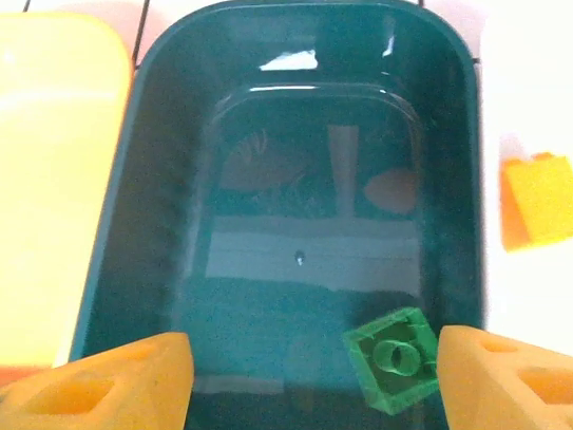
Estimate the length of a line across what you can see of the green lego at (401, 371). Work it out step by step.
Real span: about 3.9 cm
Edge pixels: (381, 318), (414, 403)
Apparent span = sqrt((414 - 381)^2 + (403 - 318)^2) = 91 px
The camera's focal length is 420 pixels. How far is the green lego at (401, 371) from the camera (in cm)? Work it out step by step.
Distance from the camera = focal length * real span / apparent span = 420 * 3.9 / 91 = 18.0 cm
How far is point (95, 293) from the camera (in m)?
0.177
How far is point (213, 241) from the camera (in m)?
0.242
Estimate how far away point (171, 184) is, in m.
0.235
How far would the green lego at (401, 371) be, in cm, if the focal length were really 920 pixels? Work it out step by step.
Distance from the camera = focal length * real span / apparent span = 920 * 3.9 / 91 = 39.4 cm
